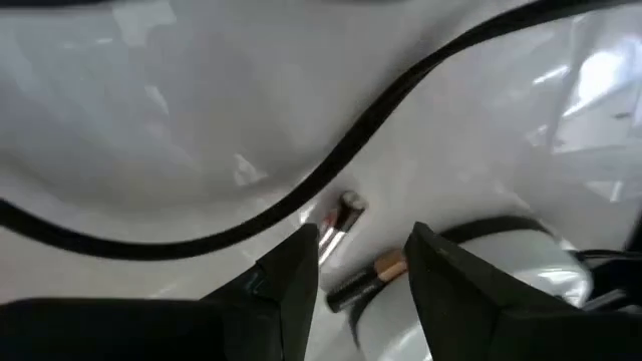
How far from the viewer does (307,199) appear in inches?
4.39

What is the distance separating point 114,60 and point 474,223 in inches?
6.00

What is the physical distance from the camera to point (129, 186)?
0.316 ft

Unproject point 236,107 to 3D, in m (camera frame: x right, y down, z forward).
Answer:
(-0.024, -0.021, 0.089)

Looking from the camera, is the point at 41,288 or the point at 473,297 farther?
the point at 41,288

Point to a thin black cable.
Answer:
[356,134]

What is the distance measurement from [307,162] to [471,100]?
0.195 feet

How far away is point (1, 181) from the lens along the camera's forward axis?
86mm

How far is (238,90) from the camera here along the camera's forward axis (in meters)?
0.086

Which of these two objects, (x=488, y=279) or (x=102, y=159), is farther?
(x=102, y=159)

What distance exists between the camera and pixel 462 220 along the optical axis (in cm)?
15.0

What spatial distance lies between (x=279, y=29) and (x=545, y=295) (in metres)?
0.081

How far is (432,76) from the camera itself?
0.325 ft

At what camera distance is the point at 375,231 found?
0.457 feet

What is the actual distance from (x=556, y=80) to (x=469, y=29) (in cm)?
4.7

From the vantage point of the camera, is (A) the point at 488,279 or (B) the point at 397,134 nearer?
(A) the point at 488,279

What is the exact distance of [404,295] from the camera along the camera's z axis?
0.475 ft

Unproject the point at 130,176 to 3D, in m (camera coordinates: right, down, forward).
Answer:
(-0.057, -0.002, 0.094)
